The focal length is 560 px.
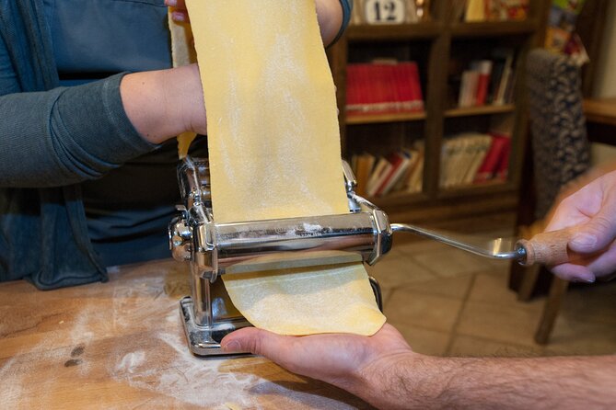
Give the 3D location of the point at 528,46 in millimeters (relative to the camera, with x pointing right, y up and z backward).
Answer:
(1103, 796, -2783)

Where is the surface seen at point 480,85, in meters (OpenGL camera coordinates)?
(0.88, 0.61, -2.84)

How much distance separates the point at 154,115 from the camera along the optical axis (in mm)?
696

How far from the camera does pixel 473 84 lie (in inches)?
112

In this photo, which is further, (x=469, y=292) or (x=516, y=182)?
(x=516, y=182)

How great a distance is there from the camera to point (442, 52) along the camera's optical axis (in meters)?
2.59

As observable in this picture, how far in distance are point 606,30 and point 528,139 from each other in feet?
3.82

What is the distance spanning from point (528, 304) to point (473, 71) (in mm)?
1251

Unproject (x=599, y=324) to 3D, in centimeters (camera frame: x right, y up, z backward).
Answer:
(112, -46, -212)

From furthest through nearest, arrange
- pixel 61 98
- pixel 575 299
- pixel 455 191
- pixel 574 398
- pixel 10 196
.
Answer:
1. pixel 455 191
2. pixel 575 299
3. pixel 10 196
4. pixel 61 98
5. pixel 574 398

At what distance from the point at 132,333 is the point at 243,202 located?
241 millimetres

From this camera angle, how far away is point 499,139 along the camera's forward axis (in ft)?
9.70

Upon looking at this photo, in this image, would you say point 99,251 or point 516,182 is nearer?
point 99,251

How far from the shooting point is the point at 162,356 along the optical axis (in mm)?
682

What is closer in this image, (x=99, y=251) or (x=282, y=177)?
(x=282, y=177)

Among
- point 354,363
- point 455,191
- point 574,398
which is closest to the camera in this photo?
point 574,398

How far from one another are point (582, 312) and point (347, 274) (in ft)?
6.20

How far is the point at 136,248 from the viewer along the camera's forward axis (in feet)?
3.25

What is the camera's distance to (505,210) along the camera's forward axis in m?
3.00

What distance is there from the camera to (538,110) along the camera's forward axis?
192cm

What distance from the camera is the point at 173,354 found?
687 mm

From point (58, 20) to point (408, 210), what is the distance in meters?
2.21

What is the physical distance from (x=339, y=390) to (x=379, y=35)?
210 cm
